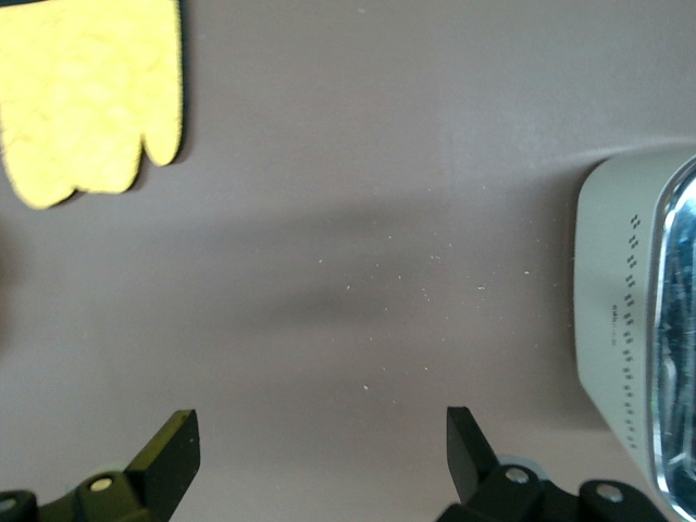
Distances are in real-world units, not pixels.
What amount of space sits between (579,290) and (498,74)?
0.218 metres

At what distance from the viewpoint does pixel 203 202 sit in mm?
489

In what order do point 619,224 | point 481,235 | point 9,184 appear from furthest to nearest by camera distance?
point 9,184
point 481,235
point 619,224

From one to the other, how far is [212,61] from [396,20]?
202mm

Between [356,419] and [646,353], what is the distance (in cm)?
32.4

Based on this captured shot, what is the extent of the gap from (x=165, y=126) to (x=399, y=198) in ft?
0.904

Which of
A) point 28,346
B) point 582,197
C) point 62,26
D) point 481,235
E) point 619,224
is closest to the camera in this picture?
point 619,224

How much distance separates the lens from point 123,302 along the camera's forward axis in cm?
53.9

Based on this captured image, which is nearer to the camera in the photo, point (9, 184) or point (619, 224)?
point (619, 224)

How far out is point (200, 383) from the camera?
1.758 ft

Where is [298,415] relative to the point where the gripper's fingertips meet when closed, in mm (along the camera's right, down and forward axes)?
(-53, 128, 350)

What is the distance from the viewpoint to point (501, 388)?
0.453 meters

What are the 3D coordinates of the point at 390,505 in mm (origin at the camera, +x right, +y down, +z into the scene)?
(49, 296, 509)

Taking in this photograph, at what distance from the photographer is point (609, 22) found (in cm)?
37.1

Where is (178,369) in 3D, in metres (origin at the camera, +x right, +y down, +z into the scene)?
(-0.221, 0.137, 0.539)

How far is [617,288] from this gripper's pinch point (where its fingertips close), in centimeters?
24.8

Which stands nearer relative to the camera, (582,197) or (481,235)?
(582,197)

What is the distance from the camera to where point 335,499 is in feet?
1.721

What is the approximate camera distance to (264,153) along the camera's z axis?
463 millimetres

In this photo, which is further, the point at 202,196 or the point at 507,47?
the point at 202,196

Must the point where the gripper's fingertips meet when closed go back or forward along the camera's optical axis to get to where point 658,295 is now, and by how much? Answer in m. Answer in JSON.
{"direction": "forward", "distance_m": 0.080}

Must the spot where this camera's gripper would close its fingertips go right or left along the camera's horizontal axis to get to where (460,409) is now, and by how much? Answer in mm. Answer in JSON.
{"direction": "right", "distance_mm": 48}

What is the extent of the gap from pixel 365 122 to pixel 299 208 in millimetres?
116

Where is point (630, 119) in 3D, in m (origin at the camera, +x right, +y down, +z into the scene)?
(0.255, -0.131, 0.381)

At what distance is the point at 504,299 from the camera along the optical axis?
1.426 feet

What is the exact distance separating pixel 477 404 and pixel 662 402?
0.225 m

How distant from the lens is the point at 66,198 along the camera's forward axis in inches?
20.75
